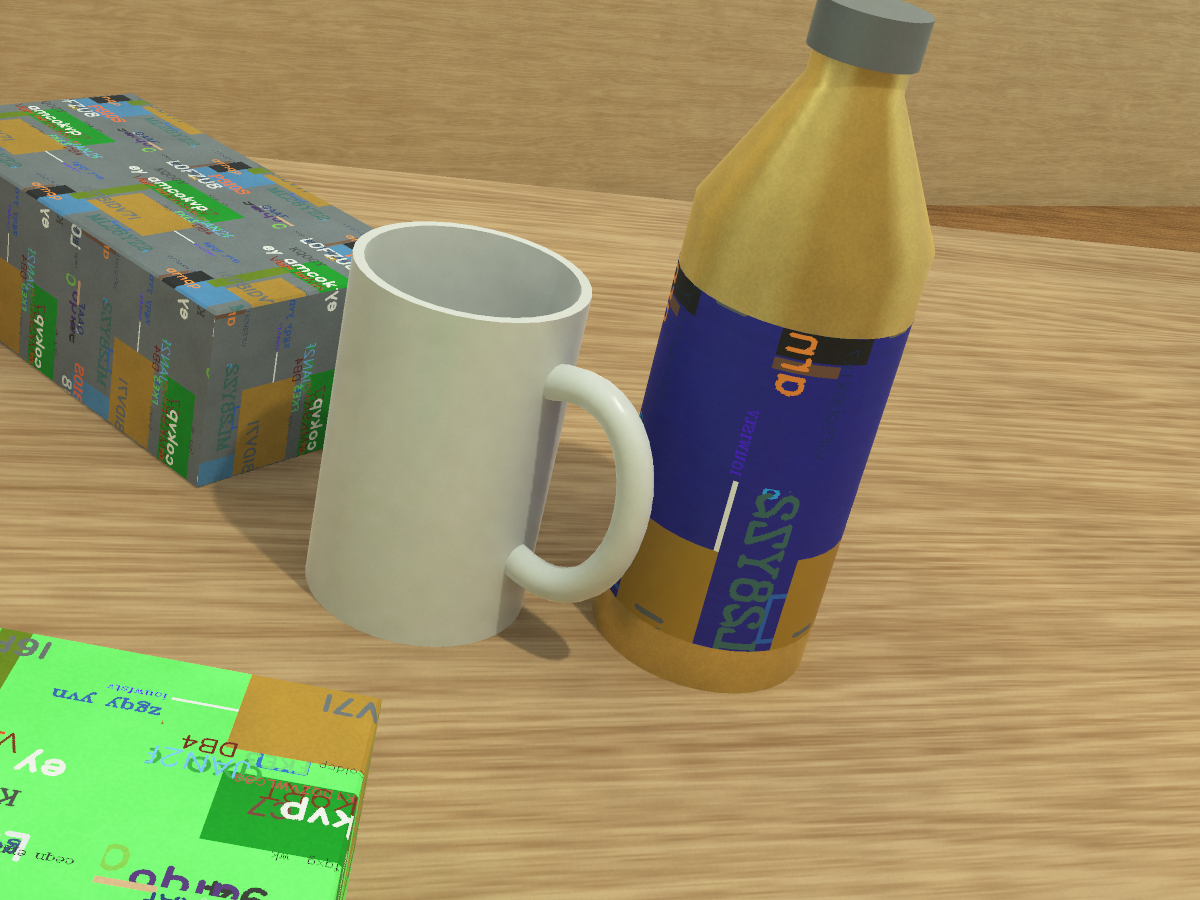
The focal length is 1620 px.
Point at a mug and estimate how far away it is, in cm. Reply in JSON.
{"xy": [460, 437], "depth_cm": 42.5}
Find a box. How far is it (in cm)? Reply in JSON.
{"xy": [170, 282], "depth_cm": 48.8}
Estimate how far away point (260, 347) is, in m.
0.496
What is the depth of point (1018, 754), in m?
0.471
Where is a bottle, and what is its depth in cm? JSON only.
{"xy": [778, 361], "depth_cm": 41.8}
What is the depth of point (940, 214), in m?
3.777
